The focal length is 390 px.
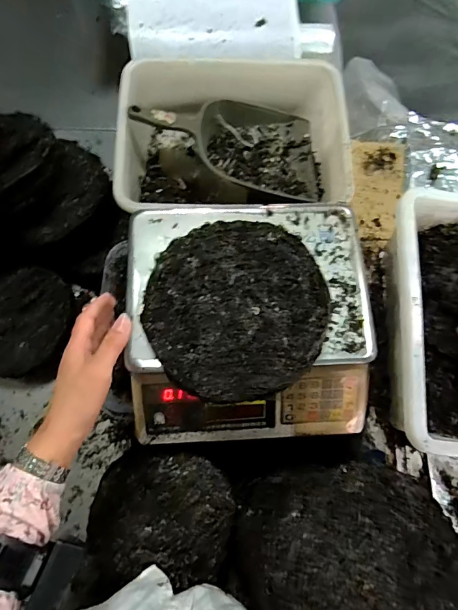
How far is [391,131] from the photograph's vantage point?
2.502ft

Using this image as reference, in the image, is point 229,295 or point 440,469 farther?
point 440,469

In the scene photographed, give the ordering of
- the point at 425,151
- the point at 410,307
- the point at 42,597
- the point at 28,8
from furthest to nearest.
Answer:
the point at 28,8 → the point at 425,151 → the point at 410,307 → the point at 42,597

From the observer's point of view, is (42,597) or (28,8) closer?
(42,597)

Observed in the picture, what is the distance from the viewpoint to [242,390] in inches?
16.74

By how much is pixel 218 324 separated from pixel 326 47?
67.0 centimetres

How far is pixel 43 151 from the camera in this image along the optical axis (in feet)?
2.186

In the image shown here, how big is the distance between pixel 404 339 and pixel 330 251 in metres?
0.154

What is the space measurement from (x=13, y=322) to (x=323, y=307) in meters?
0.564

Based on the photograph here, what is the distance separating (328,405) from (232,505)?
0.211 metres

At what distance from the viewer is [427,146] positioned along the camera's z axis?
0.744 m

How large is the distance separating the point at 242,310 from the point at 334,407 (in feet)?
0.719

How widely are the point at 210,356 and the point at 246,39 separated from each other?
2.216ft

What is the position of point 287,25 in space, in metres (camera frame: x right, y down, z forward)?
(0.117, -0.556, 0.784)

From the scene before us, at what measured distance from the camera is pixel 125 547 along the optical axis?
0.569 m

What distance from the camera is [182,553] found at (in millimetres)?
572

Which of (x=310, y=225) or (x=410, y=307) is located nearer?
(x=410, y=307)

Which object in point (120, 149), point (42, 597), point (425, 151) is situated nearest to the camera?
point (42, 597)

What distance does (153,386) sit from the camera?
53.5 centimetres

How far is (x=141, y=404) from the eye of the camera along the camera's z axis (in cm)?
53.8

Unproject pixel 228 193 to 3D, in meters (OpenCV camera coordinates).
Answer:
(-0.001, -0.189, 0.668)

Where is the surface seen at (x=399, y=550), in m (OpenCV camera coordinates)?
(0.176, 0.253, 0.406)

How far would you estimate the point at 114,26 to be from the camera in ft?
2.664
